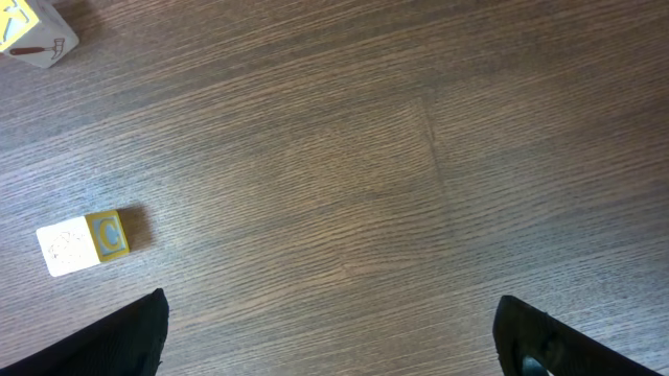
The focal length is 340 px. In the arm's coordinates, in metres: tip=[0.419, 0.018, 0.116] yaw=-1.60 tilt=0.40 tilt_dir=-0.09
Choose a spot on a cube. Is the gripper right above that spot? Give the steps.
Cube: at (82, 241)
Spot straight below the gripper: (327, 234)
Gap right in the image ≈ -0.142 m
Gap up in the image ≈ 0.000 m
Image right, in the arm's axes = (cos(yaw), sin(yaw)) = (cos(-1.60), sin(-1.60)) = (-0.029, -1.000)
Image up, in the arm's axes = (-sin(yaw), cos(yaw)) = (1.000, -0.029)
Move = gap right * image right + gap up * image up = -0.142 * (-0.029, -1.000) + 0.000 * (1.000, -0.029) = (0.004, 0.142) m
New position = tip + move = (0.419, 0.018) + (0.004, 0.142) = (0.423, 0.160) m
Distance to move = sqrt(0.004^2 + 0.142^2) = 0.142 m
Lined up (within 0.02 m)? 0.142 >= 0.02, so no
